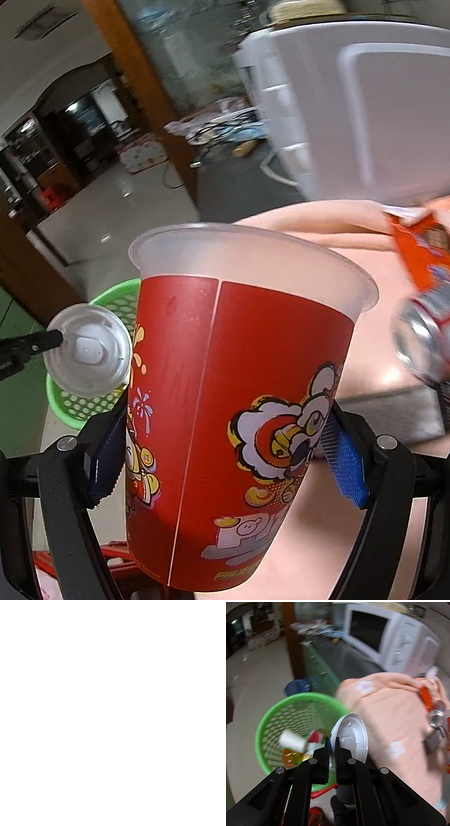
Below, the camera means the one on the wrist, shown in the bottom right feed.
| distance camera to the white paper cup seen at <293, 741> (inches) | 12 |
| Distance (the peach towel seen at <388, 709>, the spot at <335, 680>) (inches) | 9 |
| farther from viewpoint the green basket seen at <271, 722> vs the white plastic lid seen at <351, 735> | green basket |
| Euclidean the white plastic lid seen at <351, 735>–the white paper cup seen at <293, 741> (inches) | 9 |
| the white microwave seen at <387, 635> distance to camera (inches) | 10 |
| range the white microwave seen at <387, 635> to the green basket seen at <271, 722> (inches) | 18 |
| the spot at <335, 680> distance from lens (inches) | 15 |
